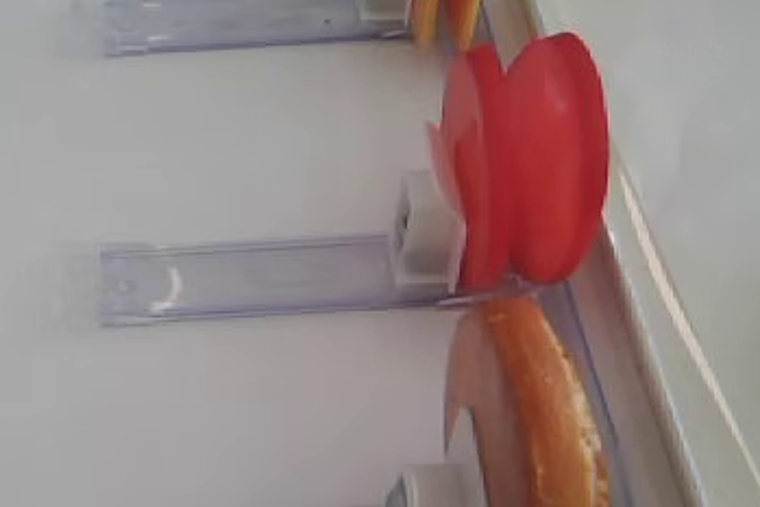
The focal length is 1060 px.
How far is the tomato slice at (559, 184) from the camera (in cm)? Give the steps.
Actual size ≈ 7.8 cm
Opposite edges: (554, 36), (563, 277)
Size in pixels = sqrt((563 - 554)^2 + (277 - 36)^2) = 241 px
Depth = focal length * actual size / size in pixels = 1060 * 7.8 / 241 = 34.3 cm
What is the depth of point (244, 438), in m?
0.356
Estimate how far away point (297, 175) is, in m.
0.429
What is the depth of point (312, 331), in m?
0.382
